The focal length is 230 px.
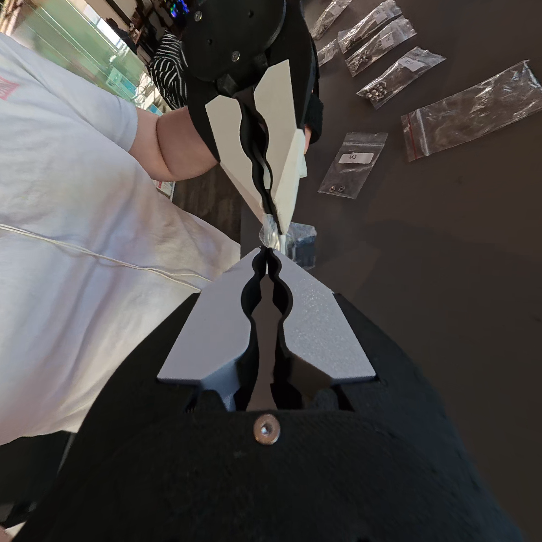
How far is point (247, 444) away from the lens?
4.8 centimetres

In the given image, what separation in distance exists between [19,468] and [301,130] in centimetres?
211.1

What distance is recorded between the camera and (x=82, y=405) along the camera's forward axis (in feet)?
0.74

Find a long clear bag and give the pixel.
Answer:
(475,108)

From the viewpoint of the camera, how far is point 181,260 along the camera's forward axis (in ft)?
0.89

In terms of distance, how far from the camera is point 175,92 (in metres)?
1.61

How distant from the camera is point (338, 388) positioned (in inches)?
2.46

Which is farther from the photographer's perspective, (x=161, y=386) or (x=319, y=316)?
(x=319, y=316)

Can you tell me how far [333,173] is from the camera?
0.21 metres

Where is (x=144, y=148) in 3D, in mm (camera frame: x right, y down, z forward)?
(-196, -189, 353)

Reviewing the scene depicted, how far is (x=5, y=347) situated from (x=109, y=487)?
21.6 cm

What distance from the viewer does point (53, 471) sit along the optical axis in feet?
4.36

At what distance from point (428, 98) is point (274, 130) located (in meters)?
0.14

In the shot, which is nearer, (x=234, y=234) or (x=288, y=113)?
(x=288, y=113)

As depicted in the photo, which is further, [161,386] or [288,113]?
[288,113]

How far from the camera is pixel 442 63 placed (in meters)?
0.19

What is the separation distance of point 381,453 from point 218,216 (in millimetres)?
2246

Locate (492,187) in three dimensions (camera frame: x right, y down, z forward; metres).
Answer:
(0.136, -0.051, 0.140)
